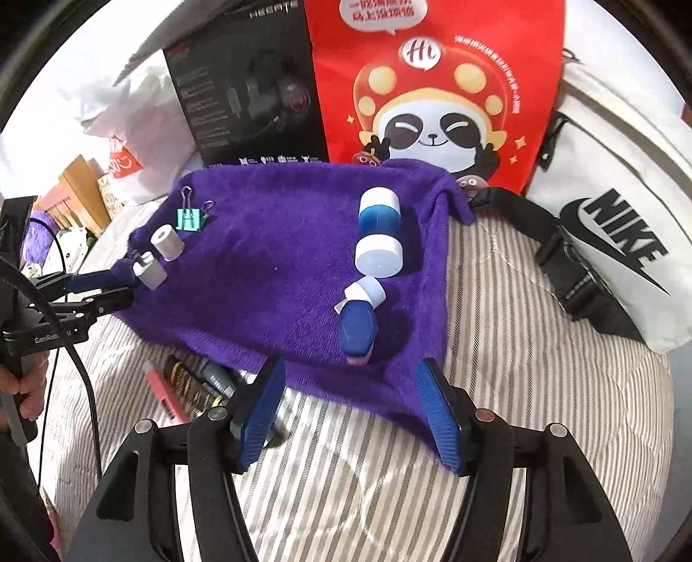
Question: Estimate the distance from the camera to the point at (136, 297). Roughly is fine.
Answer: Roughly 23 cm

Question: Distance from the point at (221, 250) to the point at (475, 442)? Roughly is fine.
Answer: Roughly 26 cm

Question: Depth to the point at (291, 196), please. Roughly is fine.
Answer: Roughly 28 cm

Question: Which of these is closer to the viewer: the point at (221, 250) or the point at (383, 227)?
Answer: The point at (383, 227)

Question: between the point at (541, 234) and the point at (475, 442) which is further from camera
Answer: The point at (541, 234)

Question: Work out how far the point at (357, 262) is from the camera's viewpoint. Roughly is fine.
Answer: Roughly 20 cm

